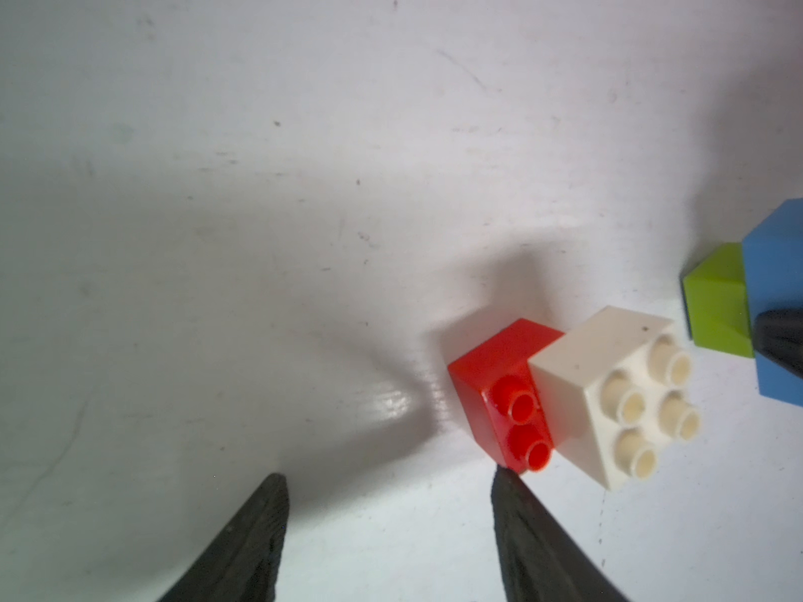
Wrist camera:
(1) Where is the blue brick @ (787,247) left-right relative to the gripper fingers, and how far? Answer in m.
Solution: 0.11 metres right
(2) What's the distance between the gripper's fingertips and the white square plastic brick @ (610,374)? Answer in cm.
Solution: 6 centimetres
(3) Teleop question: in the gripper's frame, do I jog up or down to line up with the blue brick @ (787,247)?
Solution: up
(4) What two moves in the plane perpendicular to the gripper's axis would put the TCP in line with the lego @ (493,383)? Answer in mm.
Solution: 26 millimetres right and 30 millimetres up
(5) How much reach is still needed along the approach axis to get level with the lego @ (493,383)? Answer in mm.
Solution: 6 millimetres
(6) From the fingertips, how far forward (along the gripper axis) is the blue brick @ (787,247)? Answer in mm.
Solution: 29 millimetres
